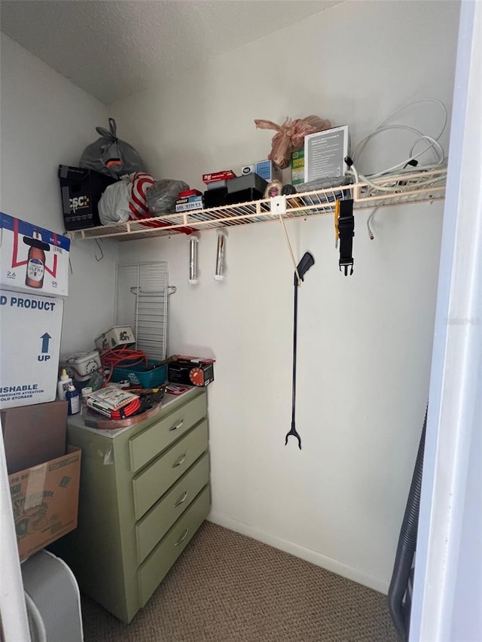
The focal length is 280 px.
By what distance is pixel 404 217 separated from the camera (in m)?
1.11

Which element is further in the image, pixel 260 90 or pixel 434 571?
pixel 260 90

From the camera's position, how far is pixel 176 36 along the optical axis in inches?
51.1

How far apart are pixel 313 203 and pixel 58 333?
3.77 ft

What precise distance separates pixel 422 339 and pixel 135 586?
1557 mm

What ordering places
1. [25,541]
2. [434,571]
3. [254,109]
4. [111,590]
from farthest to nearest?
[254,109], [111,590], [25,541], [434,571]

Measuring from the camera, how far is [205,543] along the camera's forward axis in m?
1.54

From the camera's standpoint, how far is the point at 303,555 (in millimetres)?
1448

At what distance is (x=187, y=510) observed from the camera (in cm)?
146

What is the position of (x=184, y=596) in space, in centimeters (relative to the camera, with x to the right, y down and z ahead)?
(-26, 127, 127)

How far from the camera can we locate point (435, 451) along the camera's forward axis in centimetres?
42

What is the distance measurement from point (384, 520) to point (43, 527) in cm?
139

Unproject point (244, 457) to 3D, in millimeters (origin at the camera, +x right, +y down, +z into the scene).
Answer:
(19, 766, 1548)

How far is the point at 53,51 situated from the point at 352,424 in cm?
228

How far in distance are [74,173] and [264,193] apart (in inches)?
39.7

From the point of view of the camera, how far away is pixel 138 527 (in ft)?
3.76

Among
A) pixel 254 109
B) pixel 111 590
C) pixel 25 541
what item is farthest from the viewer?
pixel 254 109

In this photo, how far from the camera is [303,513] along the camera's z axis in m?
1.43

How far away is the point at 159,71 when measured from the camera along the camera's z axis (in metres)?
1.50

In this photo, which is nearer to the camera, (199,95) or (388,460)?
(388,460)

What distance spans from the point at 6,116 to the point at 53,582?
184 cm

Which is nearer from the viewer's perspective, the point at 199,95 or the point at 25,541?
the point at 25,541

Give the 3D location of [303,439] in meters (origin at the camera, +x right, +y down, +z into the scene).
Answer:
(0.32, 0.59, 1.39)
